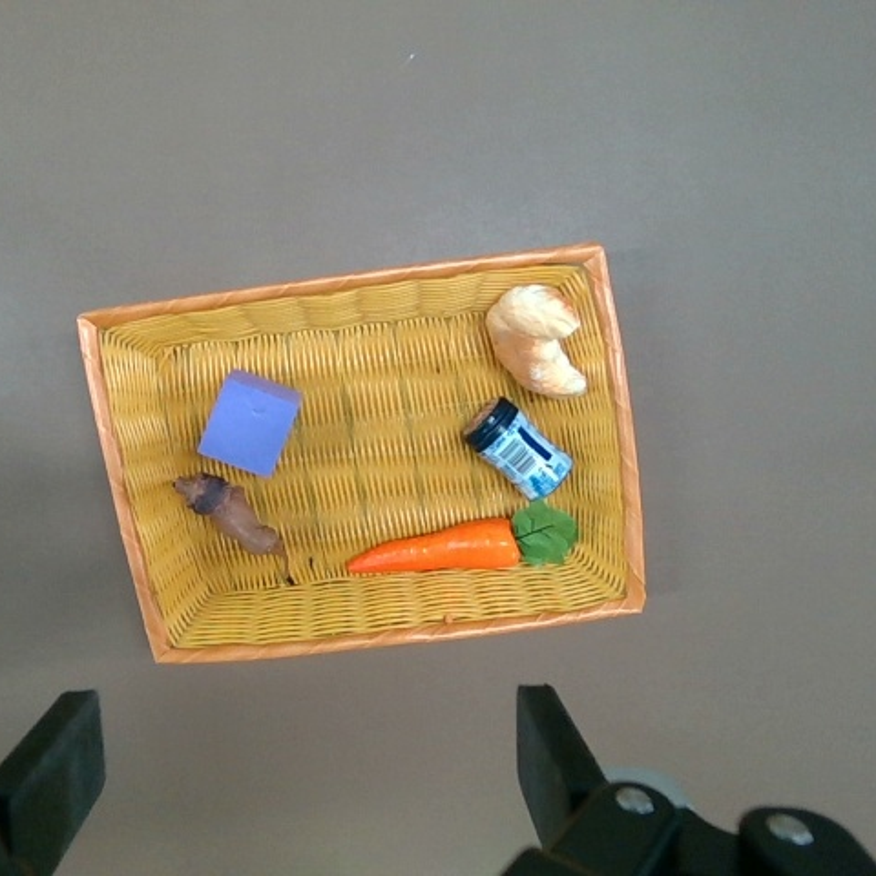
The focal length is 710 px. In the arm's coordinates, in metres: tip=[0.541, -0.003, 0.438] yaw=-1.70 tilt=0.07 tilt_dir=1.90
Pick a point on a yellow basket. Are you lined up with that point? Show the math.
Yellow basket: pixel (119, 475)
Spot straight below the gripper: (370, 437)
Offset right in the image ≈ -0.188 m
Offset up in the image ≈ -0.018 m
Image right, in the arm's axes = (cos(yaw), sin(yaw)) = (cos(-1.70), sin(-1.70)) = (-0.129, -0.992)
Image up, in the arm's axes = (-sin(yaw), cos(yaw)) = (0.992, -0.129)
Move = offset right × image right + offset up × image up = -0.188 × (-0.129, -0.992) + (-0.018) × (0.992, -0.129) = (0.006, 0.189) m
Goal = tip + move = (0.541, -0.003) + (0.006, 0.189) = (0.547, 0.186) m
Length of the move = √(0.006² + 0.189²) = 0.189 m
Lined up (within 0.02 m)? 0.189 ≥ 0.02, so no
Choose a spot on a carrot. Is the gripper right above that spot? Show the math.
Carrot: pixel (437, 544)
Spot straight below the gripper: (370, 437)
Offset right in the image ≈ 0.054 m
Offset up in the image ≈ -0.086 m
Image right, in the arm's axes = (cos(yaw), sin(yaw)) = (cos(-1.70), sin(-1.70)) = (-0.129, -0.992)
Image up, in the arm's axes = (-sin(yaw), cos(yaw)) = (0.992, -0.129)
Move = offset right × image right + offset up × image up = 0.054 × (-0.129, -0.992) + (-0.086) × (0.992, -0.129) = (-0.092, -0.042) m
Goal = tip + move = (0.541, -0.003) + (-0.092, -0.042) = (0.449, -0.045) m
Length of the move = √((-0.092)² + (-0.042)²) = 0.101 m
Lined up (within 0.02 m)? 0.101 ≥ 0.02, so no
